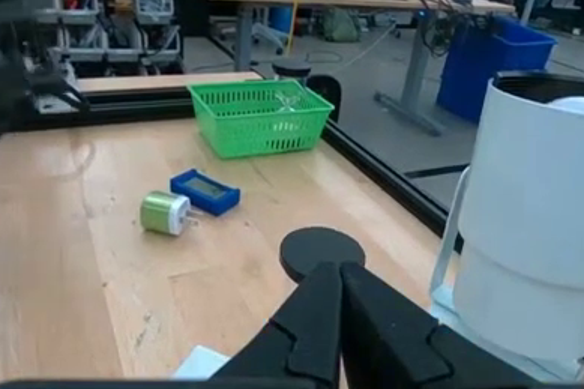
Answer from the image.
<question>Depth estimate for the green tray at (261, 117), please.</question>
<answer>It's about 54.8 cm away.</answer>
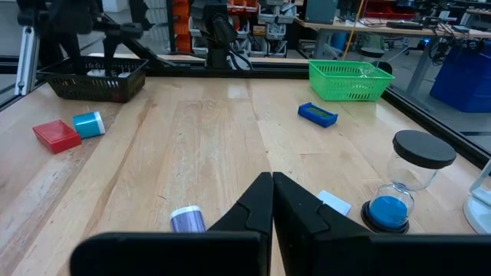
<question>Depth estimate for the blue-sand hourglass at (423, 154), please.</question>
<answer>It's about 20.0 cm away.</answer>
